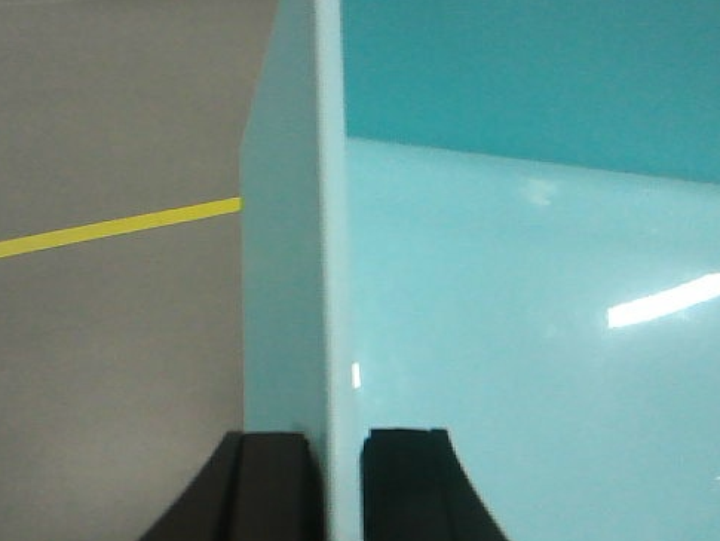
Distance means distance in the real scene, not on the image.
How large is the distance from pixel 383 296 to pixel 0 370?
1.378m

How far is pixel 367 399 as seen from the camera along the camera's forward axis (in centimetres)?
23.2

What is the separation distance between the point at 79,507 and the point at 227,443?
4.229 feet

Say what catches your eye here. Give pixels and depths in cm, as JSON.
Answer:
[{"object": "blue bin", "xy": [563, 360], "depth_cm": 24.2}]

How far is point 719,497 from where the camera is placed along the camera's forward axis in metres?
0.241

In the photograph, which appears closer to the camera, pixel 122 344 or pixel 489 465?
pixel 489 465

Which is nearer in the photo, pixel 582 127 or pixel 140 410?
pixel 582 127

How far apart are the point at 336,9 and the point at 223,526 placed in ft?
0.295

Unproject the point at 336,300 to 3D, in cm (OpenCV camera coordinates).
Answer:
(-0.4, 0.5, 11.3)

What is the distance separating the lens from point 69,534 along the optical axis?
47.85 inches

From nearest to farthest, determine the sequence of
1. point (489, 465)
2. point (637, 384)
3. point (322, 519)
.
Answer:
point (322, 519), point (489, 465), point (637, 384)

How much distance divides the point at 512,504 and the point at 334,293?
13.6 centimetres

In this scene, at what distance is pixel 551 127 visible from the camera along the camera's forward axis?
236 millimetres

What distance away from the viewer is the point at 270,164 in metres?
0.192

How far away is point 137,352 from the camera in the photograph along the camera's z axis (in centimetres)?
149.0

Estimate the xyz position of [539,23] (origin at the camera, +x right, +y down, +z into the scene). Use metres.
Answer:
(0.049, -0.067, 0.203)

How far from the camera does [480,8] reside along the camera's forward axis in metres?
0.201

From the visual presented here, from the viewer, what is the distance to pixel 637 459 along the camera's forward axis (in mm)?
238
